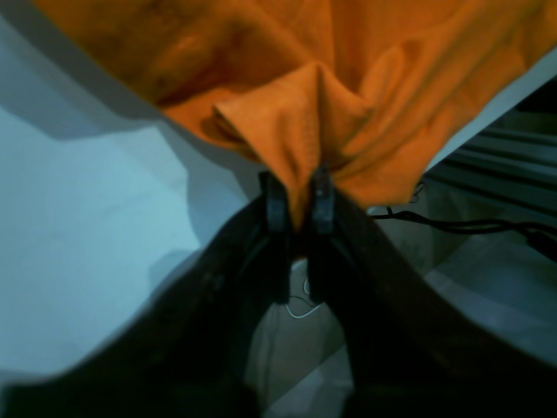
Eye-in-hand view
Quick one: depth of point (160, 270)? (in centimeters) 12.1
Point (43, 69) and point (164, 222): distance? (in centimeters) 5.5
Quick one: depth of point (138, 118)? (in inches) 4.0
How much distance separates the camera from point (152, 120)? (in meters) 0.104
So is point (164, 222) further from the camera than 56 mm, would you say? yes
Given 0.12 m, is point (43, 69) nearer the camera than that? yes
